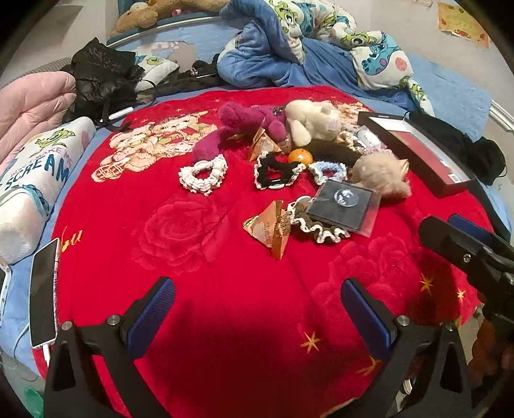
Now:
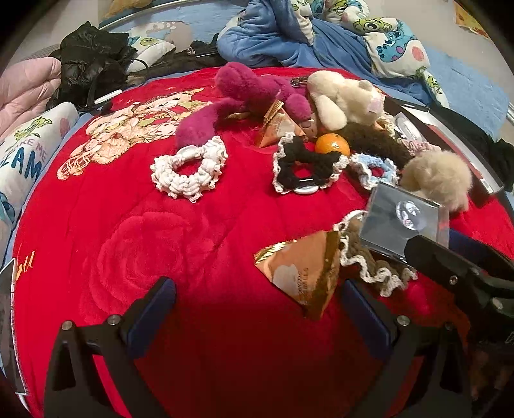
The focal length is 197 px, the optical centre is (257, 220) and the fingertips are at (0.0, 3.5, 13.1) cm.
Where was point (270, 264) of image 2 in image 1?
[251, 226]
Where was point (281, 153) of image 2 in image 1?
[258, 164]
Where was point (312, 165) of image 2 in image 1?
[280, 171]
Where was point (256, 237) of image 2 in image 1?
[244, 213]
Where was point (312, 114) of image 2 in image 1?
[288, 135]
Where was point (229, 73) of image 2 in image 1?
[227, 111]
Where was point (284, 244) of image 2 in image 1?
[259, 215]
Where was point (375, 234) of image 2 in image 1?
[320, 210]
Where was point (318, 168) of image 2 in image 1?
[283, 172]
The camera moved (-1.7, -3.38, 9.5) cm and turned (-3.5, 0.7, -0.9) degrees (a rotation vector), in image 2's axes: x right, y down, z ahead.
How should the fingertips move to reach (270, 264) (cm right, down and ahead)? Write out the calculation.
Match in image 1: (251, 226)
Lens distortion: small
With the camera's turn undone = (251, 226) rotated by (3.5, -0.7, 0.9) degrees = (249, 214)
Parallax in y = 214 − 264 = -50 px
Pixels from centre = 214 − 220 = -6 px
Depth = (focal length × move down − pixels from centre × move ahead) ÷ parallax = (197 × (-3.38) − (-6) × 9.5) ÷ (-50) = (-665.86 − (-57)) ÷ (-50) = -608.86 ÷ (-50) = 12.2 cm
Right of the camera = (x − centre x) × depth ÷ focal length = (270 − 257) × 12.2 ÷ 197 = 0.8 cm
Down from the camera = (y − centre y) × depth ÷ focal length = (264 − 220) × 12.2 ÷ 197 = 2.7 cm
From the fingertips = (right, down, depth) − fingertips = (0.8, 2.7, 12.2) − (0.0, 3.5, 13.1) = (0.8, -0.8, -0.9) cm
Between the fingers? yes
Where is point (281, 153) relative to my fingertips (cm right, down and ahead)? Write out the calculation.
Match in image 1: (258, 164)
Lens distortion: small
With the camera's turn undone = (258, 164) rotated by (3.5, -0.7, 0.9) degrees = (257, 151)
Parallax in x = 257 − 281 = -24 px
Pixels from centre = 257 − 257 = 0 px
Depth = (focal length × move right − pixels from centre × move ahead) ÷ parallax = (197 × (-1.7) − 0 × 9.5) ÷ (-24) = (-334.9 − 0) ÷ (-24) = -334.9 ÷ (-24) = 14.0 cm
Right of the camera ≈ 1.8 cm
Down from the camera ≈ -4.9 cm
From the fingertips = (right, down, depth) − fingertips = (1.8, -4.9, 14.0) − (0.0, 3.5, 13.1) = (1.8, -8.4, 0.9) cm
Between the fingers? no
